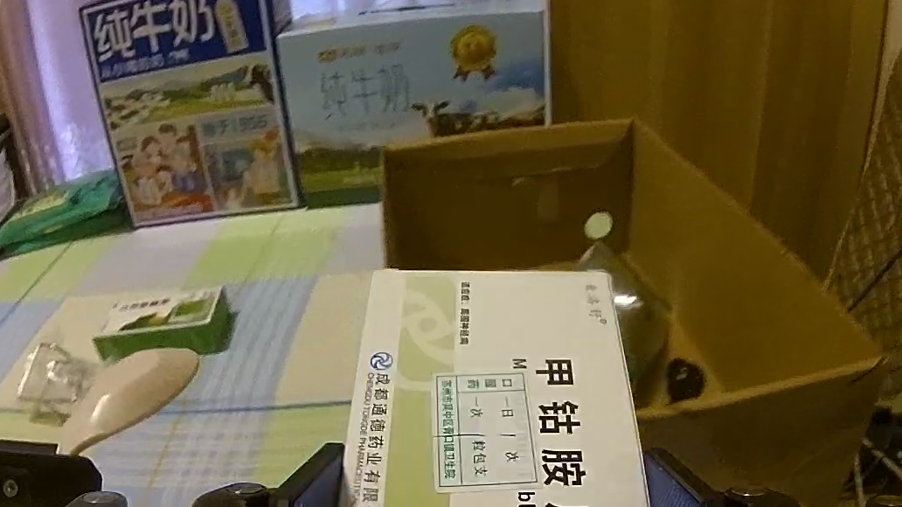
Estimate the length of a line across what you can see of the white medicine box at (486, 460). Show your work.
Physical span ≈ 6.3 cm
Edge pixels: (345, 456), (642, 465)
Span in pixels = √((642 − 345)² + (465 − 456)²) = 297 px
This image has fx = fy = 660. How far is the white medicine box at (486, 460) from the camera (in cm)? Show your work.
Distance from the camera = focal length × physical span / span in pixels = 660 × 6.3 / 297 = 14.0 cm
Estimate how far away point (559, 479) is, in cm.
13.3
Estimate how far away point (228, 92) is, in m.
0.63
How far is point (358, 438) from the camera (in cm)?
13.9
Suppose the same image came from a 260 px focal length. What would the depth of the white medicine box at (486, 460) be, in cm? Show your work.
Distance from the camera = focal length × physical span / span in pixels = 260 × 6.3 / 297 = 5.5 cm
